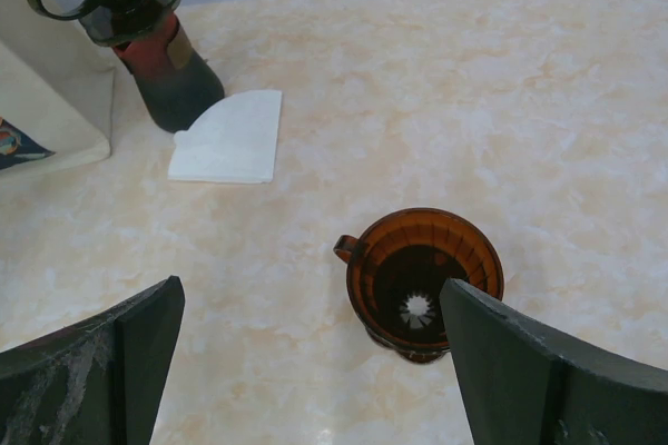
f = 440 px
**How far left/right must the TCP travel to sit in line with the dark red holder near (178, 69)? In inches, please.**
Left by 5.5 inches

**How far left/right must the TCP travel to sit in line with the amber dripper near (423, 279)? In inches, please.**
Right by 3.5 inches

**How far off is the amber dripper near (423, 279) from whoever took this picture? In inches, please.**
Approximately 14.6 inches

